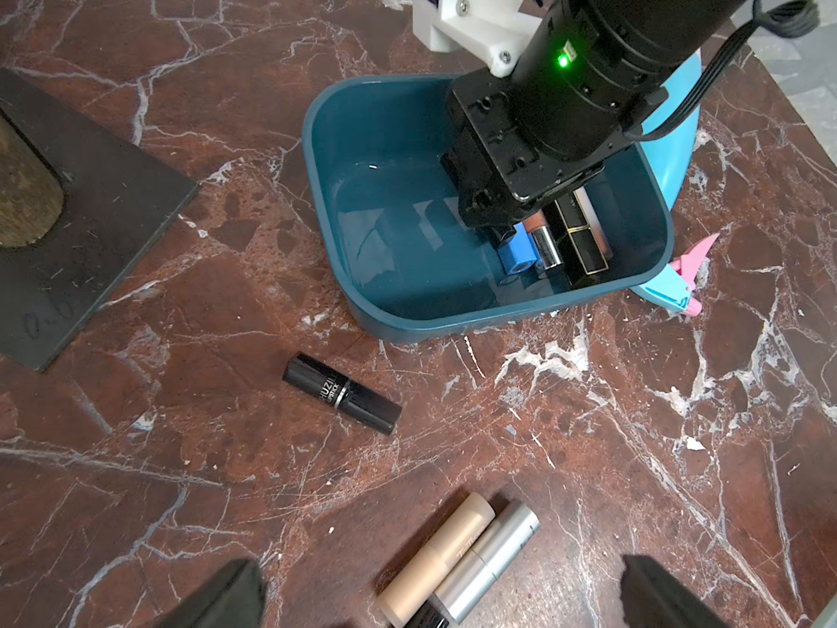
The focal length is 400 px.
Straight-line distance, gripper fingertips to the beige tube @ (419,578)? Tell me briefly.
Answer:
Estimated at 6.0 inches.
